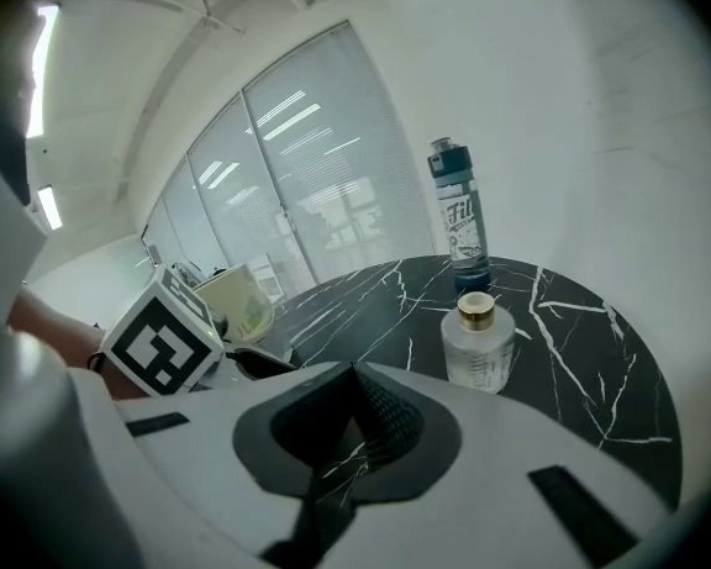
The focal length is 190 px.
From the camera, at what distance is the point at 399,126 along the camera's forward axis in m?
0.935

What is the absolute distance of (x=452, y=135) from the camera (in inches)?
32.58

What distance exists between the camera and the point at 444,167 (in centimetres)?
23.4

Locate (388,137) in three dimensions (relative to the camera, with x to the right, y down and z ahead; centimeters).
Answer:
(21.2, -94.7, 98.9)

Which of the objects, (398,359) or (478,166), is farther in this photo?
(478,166)

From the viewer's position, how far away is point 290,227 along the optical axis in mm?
1503

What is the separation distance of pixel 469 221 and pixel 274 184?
1.575 meters

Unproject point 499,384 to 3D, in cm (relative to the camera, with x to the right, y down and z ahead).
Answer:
(13.6, 9.8, 14.1)

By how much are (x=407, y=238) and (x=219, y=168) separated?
1.936 metres

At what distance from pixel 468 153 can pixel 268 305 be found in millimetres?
414

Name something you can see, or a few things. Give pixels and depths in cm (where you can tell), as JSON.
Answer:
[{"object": "blue-capped water bottle", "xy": [461, 222]}, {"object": "gold cap", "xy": [477, 317], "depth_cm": 13.3}]

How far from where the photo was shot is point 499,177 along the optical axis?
84.5 centimetres

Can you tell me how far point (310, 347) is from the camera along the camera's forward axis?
33.4 centimetres

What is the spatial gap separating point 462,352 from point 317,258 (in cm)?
151.6

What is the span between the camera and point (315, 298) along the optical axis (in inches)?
21.55

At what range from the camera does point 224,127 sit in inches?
47.19

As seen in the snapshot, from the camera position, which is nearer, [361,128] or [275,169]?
[361,128]

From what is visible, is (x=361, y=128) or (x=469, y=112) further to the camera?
(x=361, y=128)
